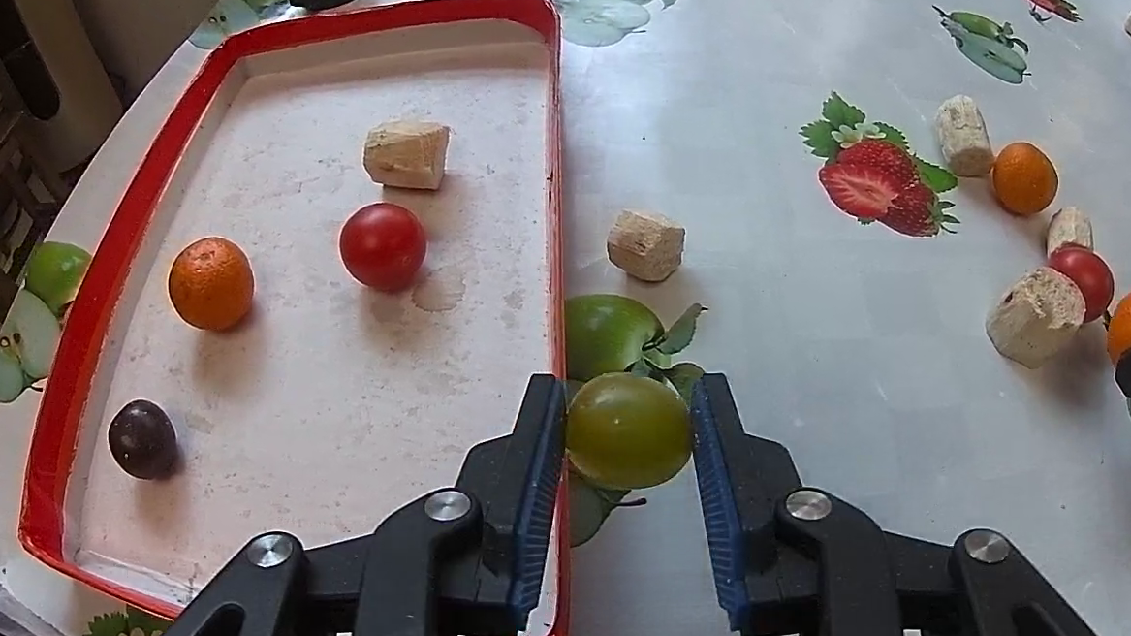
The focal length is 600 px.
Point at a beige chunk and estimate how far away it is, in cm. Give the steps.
Position in the image: (406, 152)
Edges: (402, 189), (409, 119)
Size in pixels = √((409 − 402)² + (189 − 119)²) = 70 px
Actual size ≈ 2.8 cm
Depth = focal length × actual size ÷ size in pixels = 600 × 2.8 ÷ 70 = 24.0 cm
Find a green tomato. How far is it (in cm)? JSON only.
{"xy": [629, 429], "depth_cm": 11.7}
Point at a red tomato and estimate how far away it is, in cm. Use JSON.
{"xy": [382, 244], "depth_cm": 19.7}
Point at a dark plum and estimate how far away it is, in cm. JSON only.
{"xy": [142, 438], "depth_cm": 14.5}
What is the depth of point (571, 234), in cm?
23.3
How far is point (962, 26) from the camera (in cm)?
35.8
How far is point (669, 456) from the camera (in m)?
0.118
